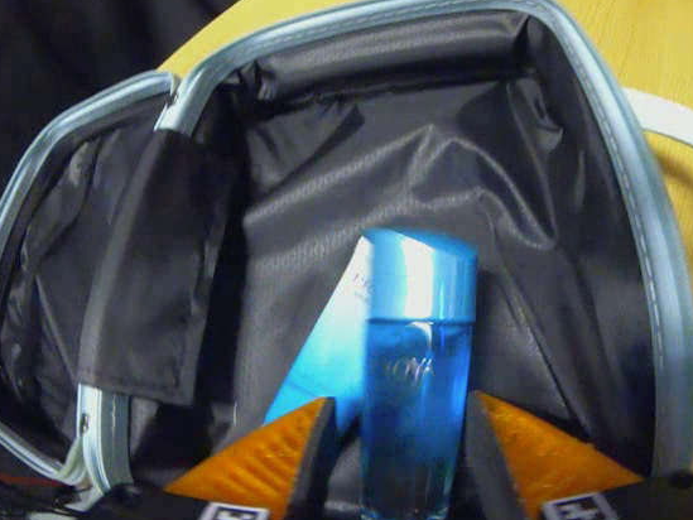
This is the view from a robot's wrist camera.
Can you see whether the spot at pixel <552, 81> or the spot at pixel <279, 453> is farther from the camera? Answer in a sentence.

From the camera's viewpoint, the farther of the spot at pixel <552, 81> and the spot at pixel <279, 453> is the spot at pixel <552, 81>.

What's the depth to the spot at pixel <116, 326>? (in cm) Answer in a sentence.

Looking through the camera, the spot at pixel <116, 326> is about 15.8 cm away.

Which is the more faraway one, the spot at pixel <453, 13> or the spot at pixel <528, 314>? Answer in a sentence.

Comparing the spot at pixel <528, 314> and the spot at pixel <453, 13>, the more distant object is the spot at pixel <453, 13>.

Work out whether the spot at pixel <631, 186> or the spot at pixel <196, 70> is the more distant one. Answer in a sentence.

Given the spot at pixel <631, 186> and the spot at pixel <196, 70>, the farther one from the lens is the spot at pixel <196, 70>.

